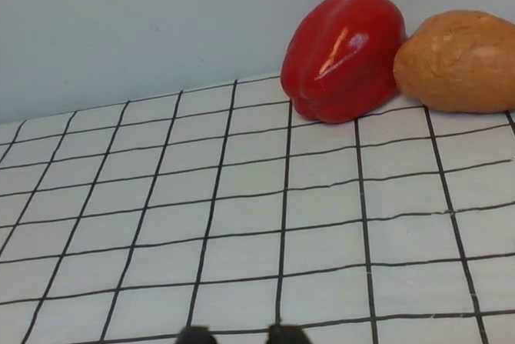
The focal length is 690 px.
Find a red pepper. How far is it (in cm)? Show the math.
Location: (350, 35)
Endpoints: (288, 47), (392, 63)
Size in the image = sqrt((392 - 288)^2 + (63 - 47)^2) = 105 px
Real size: about 7.1 cm
Distance from the camera = focal length * real size / size in the image = 690 * 7.1 / 105 = 46.7 cm
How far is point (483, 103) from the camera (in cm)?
42.9
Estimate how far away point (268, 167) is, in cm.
44.7
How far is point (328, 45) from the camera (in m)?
0.457
